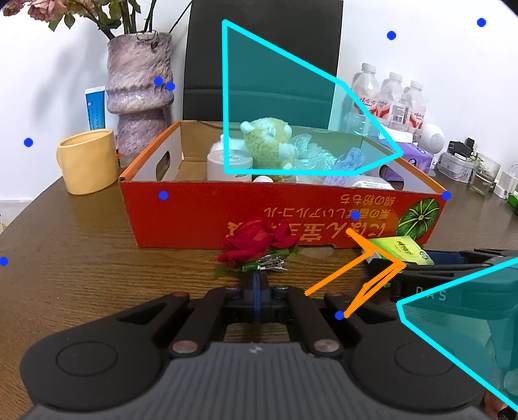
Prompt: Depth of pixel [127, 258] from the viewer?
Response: 19.5 cm

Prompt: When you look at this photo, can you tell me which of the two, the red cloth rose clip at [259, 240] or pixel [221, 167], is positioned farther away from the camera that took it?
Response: pixel [221, 167]

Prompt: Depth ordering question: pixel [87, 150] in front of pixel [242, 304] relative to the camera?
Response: no

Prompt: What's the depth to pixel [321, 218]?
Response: 20.3 cm

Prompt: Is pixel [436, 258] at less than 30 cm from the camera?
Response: yes

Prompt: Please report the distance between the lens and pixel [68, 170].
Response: 26.2 cm

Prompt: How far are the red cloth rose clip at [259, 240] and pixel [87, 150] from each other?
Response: 27.3 cm

